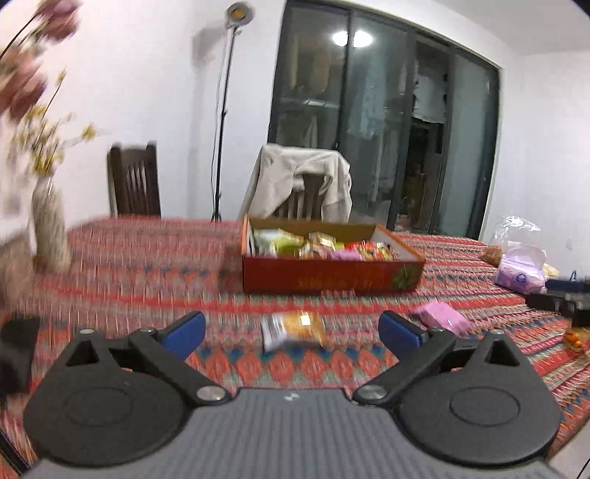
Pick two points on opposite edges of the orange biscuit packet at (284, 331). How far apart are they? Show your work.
True size ≈ 8.3 cm
Edges: (261, 334), (324, 327)
Size in the image = √((324 - 261)² + (334 - 327)²) = 63 px
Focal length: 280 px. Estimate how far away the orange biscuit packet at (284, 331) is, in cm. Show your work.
Depth = focal length × true size / size in the image = 280 × 8.3 / 63 = 36.9 cm
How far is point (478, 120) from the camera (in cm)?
214.5
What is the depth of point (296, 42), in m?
1.836
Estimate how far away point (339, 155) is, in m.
1.433
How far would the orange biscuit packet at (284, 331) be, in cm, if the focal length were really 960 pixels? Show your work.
Depth = focal length × true size / size in the image = 960 × 8.3 / 63 = 126.5 cm
